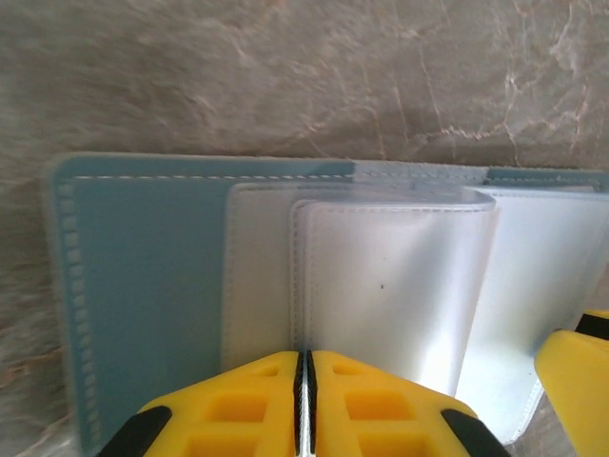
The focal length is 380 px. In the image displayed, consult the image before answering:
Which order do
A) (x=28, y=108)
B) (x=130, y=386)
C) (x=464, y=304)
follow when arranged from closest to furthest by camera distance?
(x=28, y=108) < (x=130, y=386) < (x=464, y=304)

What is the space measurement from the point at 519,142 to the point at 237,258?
88 mm

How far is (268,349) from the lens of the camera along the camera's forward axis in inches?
3.57

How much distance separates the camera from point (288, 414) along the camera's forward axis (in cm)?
6.1

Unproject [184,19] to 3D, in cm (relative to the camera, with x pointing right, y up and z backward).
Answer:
(-2.0, 3.7, -6.5)

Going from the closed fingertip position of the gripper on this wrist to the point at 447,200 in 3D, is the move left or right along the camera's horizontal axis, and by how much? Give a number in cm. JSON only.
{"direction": "right", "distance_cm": 3.5}

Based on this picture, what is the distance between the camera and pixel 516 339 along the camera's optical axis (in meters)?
0.12

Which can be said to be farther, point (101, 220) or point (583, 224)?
point (583, 224)

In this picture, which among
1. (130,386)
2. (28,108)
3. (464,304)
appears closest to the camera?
(28,108)

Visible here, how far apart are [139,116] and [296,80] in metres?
0.03

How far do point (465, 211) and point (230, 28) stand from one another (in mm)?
67

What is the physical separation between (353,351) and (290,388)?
3.0cm

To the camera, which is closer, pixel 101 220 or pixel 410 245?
pixel 101 220

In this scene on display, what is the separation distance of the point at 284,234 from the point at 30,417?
0.06 meters

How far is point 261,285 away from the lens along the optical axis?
0.08 metres

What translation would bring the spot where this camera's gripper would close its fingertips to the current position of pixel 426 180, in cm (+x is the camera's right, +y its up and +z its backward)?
(3.2, 4.7, -0.4)

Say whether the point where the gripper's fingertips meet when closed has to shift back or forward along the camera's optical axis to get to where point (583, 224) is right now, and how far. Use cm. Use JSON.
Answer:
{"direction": "forward", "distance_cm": 1.9}

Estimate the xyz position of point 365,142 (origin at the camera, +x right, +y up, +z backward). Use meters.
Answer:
(0.015, 0.020, -0.087)

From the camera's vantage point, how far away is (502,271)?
11.1 cm

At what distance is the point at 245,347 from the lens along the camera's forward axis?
0.09m

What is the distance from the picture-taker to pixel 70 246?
0.07 m

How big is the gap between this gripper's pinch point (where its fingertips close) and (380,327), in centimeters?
2.2

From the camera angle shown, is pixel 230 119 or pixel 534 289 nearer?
pixel 230 119

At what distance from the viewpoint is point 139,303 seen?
0.08m

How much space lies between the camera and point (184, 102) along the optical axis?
0.07m

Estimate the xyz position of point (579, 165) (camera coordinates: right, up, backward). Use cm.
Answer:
(9.4, 2.1, -12.4)

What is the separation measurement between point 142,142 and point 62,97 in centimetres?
1.4
